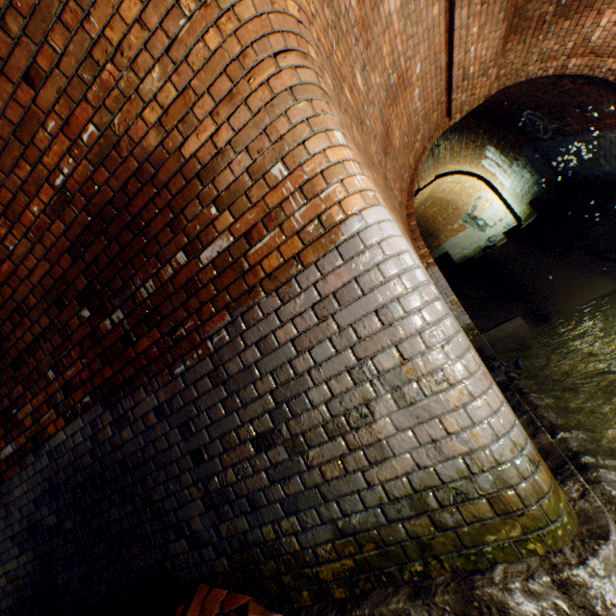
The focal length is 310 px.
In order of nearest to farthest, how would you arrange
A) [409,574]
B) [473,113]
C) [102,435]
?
1. [409,574]
2. [102,435]
3. [473,113]

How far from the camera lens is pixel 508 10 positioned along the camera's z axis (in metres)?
4.14

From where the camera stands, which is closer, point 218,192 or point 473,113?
point 218,192

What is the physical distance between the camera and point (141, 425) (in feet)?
7.08

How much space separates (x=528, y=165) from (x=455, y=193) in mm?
6721

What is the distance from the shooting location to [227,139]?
170 cm

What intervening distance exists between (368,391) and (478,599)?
0.91m

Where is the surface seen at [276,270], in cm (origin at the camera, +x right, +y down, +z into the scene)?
(-17, -20, 168)

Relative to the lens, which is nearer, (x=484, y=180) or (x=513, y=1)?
(x=513, y=1)

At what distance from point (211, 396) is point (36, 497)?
2.30 m

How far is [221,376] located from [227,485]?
0.67 meters

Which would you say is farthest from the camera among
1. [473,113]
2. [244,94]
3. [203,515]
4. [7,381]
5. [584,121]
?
[473,113]

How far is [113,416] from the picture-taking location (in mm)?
2275

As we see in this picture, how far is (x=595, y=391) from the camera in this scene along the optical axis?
10.8 ft

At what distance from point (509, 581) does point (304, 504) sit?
93cm

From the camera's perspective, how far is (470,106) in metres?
5.87

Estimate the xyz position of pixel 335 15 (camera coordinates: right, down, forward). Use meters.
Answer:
(0.20, -2.11, 2.22)

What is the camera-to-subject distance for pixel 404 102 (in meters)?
4.41

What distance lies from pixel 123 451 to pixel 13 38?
2.59 m

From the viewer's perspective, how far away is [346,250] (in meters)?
1.53

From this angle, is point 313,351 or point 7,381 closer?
point 313,351

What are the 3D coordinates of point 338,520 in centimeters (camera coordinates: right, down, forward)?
(16, 110, 160)

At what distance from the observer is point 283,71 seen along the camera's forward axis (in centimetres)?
158
